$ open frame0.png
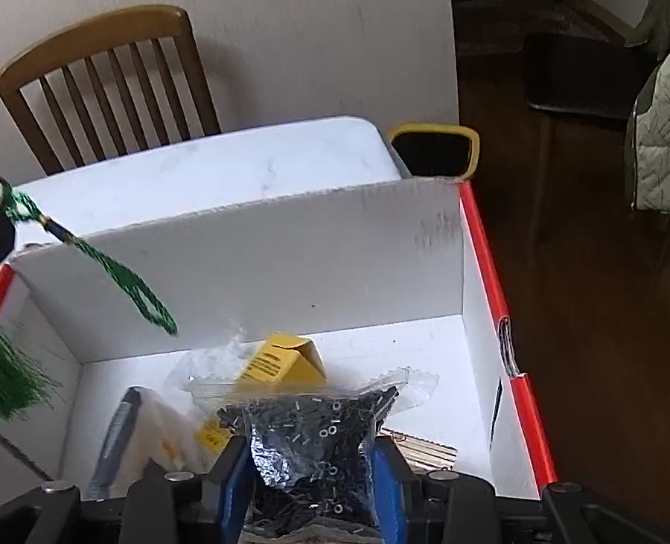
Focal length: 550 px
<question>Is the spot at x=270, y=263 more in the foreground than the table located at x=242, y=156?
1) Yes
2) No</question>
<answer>1</answer>
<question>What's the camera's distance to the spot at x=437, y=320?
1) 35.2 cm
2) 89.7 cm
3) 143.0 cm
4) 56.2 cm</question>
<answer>1</answer>
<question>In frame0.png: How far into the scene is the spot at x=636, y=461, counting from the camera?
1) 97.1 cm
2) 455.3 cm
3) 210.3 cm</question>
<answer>1</answer>
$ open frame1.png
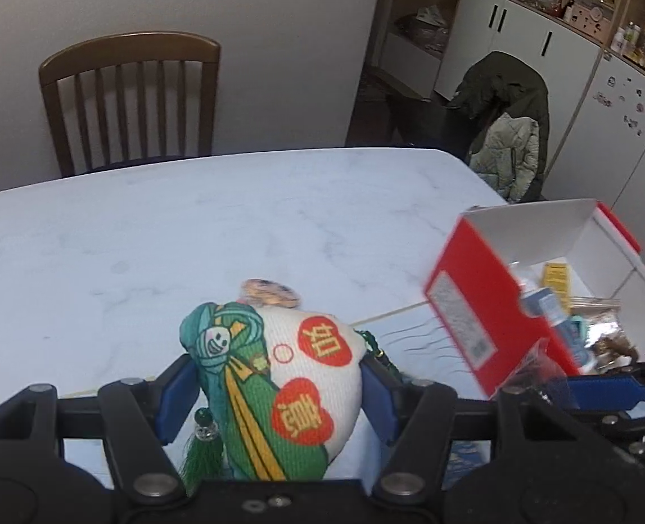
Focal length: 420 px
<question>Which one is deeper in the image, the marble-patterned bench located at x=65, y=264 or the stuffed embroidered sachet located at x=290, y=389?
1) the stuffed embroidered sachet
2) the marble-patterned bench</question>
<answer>2</answer>
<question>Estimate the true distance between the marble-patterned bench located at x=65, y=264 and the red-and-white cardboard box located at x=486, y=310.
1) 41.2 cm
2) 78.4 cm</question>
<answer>1</answer>
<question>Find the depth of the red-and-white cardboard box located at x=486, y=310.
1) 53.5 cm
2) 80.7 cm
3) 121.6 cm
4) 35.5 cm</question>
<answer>4</answer>
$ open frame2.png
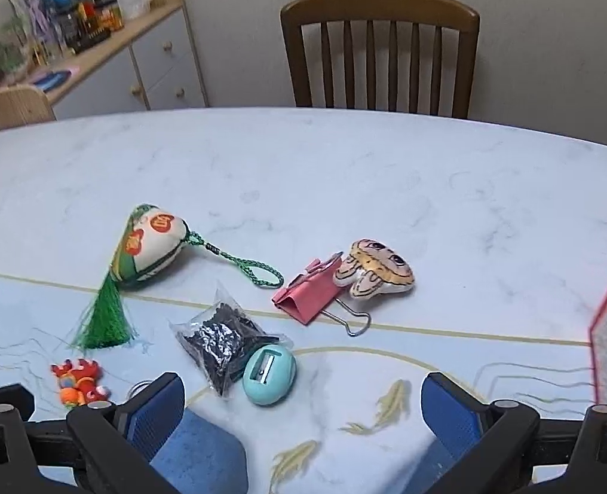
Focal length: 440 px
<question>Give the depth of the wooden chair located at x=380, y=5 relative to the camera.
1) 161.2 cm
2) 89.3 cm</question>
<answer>2</answer>
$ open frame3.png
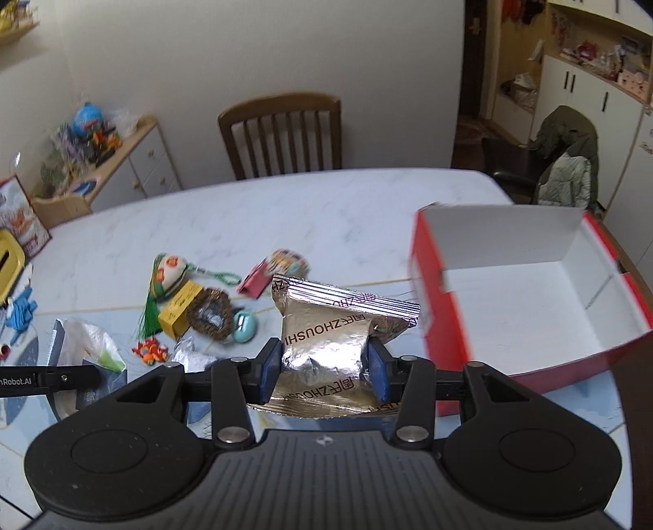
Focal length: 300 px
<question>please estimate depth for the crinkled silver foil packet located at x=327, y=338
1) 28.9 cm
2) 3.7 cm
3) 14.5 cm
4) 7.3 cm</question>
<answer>3</answer>
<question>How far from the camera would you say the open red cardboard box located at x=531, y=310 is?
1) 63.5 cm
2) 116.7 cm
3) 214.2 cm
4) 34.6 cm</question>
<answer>4</answer>
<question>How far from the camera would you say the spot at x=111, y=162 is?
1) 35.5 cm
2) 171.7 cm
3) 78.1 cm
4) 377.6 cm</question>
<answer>3</answer>
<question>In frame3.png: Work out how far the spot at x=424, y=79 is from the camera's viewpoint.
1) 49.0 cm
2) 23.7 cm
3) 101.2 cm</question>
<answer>3</answer>
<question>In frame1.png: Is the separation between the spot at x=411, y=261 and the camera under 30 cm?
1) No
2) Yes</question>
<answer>1</answer>
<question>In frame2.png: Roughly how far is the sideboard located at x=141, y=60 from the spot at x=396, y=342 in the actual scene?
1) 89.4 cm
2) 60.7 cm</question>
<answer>1</answer>
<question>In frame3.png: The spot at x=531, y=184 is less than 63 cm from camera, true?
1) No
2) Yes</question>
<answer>1</answer>
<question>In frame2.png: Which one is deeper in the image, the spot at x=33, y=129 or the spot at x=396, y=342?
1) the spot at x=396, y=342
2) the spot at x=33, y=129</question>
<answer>2</answer>
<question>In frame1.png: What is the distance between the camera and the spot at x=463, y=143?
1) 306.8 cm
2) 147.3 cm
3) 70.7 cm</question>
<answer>2</answer>
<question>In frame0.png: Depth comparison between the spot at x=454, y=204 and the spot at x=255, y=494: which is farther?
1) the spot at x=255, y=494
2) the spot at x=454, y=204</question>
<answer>2</answer>
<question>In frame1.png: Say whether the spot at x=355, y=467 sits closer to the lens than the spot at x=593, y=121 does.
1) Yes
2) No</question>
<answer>1</answer>
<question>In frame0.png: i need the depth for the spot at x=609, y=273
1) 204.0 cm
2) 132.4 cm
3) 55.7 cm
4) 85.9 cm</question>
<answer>2</answer>
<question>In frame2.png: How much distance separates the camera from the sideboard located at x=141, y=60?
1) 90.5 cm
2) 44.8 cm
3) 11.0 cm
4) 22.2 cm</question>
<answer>1</answer>
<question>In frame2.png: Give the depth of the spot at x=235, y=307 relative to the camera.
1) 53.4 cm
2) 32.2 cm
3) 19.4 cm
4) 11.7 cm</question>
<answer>2</answer>
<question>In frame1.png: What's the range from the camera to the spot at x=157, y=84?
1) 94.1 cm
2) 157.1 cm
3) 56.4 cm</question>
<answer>1</answer>
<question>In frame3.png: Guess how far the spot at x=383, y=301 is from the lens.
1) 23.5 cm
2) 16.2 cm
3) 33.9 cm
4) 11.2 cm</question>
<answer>2</answer>
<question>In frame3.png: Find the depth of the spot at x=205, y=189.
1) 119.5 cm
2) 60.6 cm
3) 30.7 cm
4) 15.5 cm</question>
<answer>2</answer>
